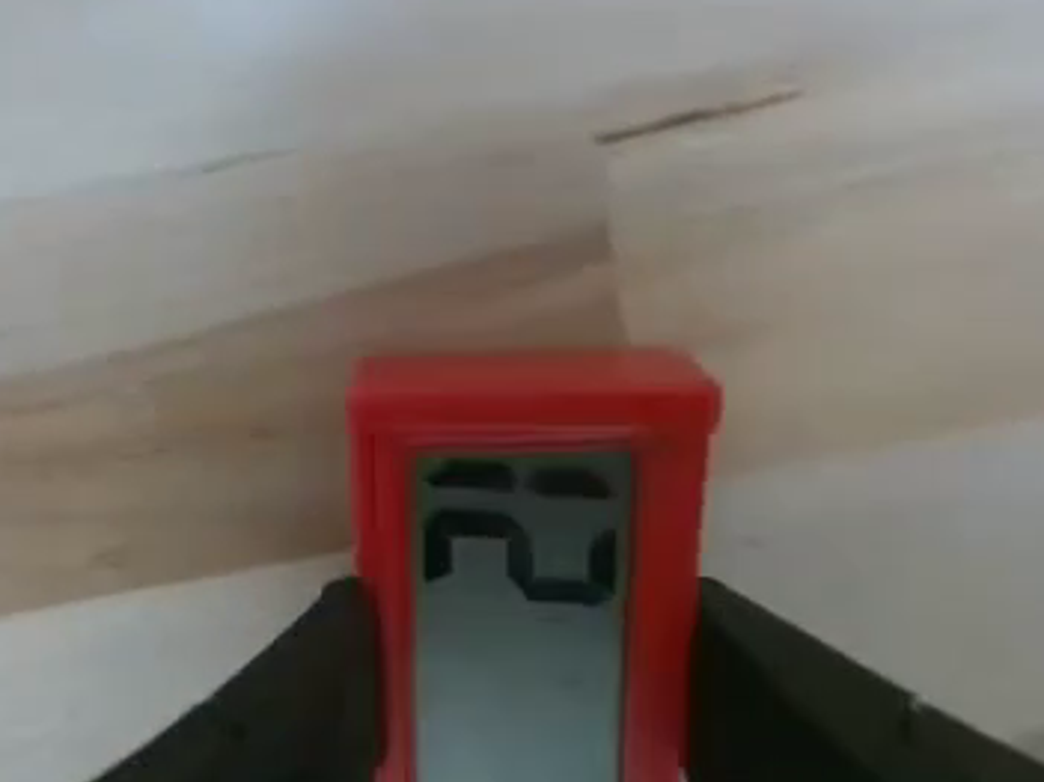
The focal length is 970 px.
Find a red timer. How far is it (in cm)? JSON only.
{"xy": [530, 450], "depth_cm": 8.4}
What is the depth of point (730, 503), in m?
0.092
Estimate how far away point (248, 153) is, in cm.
7.9
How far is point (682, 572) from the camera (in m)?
0.087
